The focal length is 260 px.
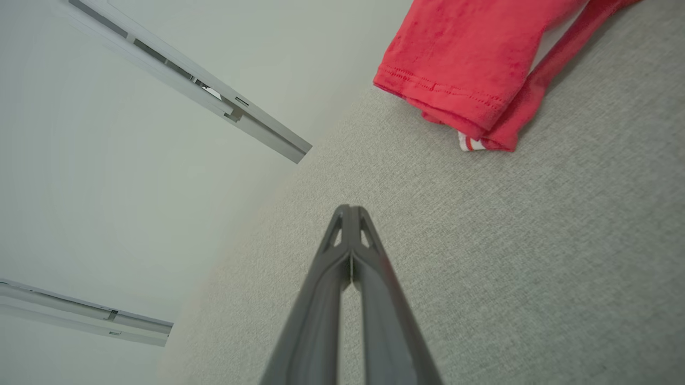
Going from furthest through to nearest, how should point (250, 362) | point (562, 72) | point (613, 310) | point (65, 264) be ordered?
point (65, 264), point (250, 362), point (562, 72), point (613, 310)

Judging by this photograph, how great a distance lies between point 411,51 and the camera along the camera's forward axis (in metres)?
0.216

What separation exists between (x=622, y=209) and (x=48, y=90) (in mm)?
685

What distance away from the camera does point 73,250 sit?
561mm

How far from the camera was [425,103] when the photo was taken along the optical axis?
19.2cm

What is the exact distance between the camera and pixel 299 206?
34.7cm

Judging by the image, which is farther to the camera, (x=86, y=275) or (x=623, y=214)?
(x=86, y=275)

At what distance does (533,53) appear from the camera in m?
0.140

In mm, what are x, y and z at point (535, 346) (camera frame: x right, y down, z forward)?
(90, 71, 118)

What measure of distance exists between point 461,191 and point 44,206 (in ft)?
2.449

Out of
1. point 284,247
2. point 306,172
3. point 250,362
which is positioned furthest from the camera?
point 306,172

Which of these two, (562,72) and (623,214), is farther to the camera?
(562,72)

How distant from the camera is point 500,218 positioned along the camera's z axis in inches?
5.96

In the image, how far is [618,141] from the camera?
12.5 cm

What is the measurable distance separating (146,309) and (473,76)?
0.906 metres

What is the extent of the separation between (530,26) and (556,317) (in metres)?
0.151

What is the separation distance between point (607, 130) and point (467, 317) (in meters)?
0.123

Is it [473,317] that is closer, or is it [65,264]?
[473,317]

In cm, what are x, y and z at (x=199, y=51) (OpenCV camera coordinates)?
(-26.9, -26.7, 49.2)

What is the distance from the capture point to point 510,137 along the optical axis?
0.515ft

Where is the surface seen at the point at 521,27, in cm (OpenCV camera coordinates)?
(10.2, -9.3, 14.4)

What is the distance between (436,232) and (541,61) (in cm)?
12.0

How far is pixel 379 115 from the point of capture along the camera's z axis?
1.010ft
